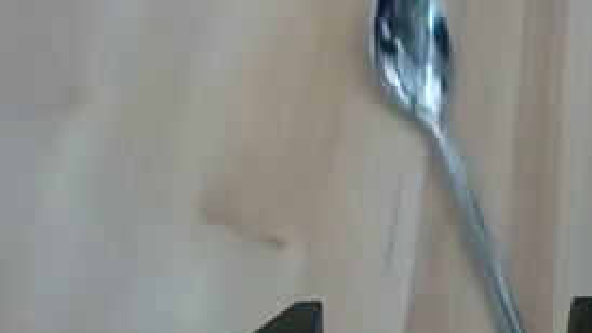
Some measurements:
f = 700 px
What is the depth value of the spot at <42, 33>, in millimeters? Around 261 millimeters
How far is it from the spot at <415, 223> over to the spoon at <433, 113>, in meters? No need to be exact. Around 0.05 meters
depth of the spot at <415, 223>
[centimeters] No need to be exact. Around 29 centimeters
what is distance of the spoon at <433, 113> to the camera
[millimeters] Around 299 millimeters
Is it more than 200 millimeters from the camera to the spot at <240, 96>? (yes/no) Yes
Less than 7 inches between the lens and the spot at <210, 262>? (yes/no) No
